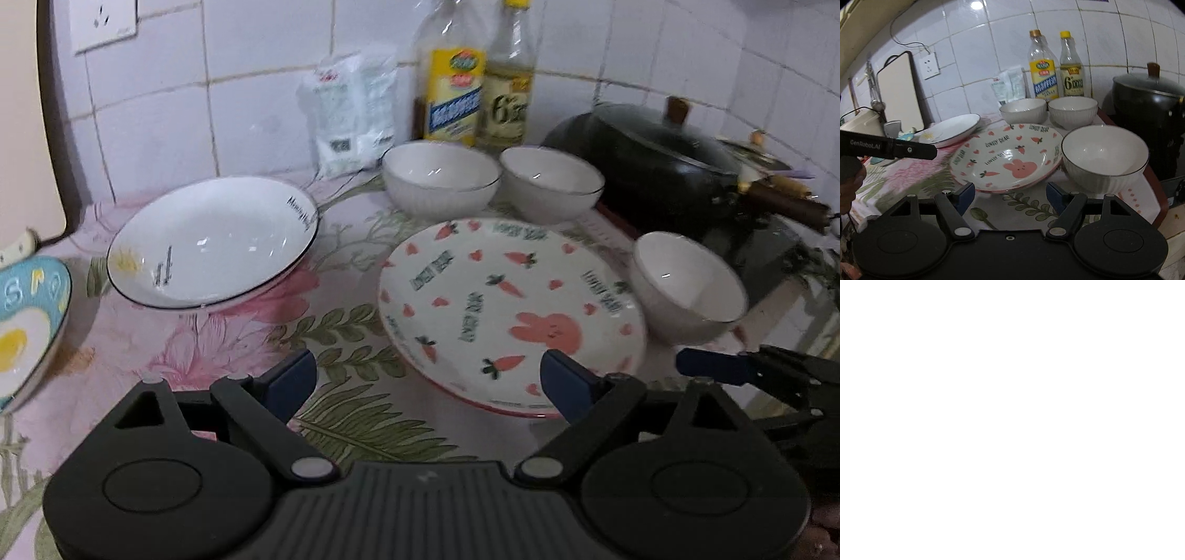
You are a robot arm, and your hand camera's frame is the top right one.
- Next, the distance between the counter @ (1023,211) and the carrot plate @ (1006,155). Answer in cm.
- 13.3 centimeters
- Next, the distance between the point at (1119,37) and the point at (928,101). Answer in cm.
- 78.1 centimeters
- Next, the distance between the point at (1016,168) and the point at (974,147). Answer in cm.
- 11.2 centimeters
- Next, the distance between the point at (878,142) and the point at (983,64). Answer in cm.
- 47.5 centimeters
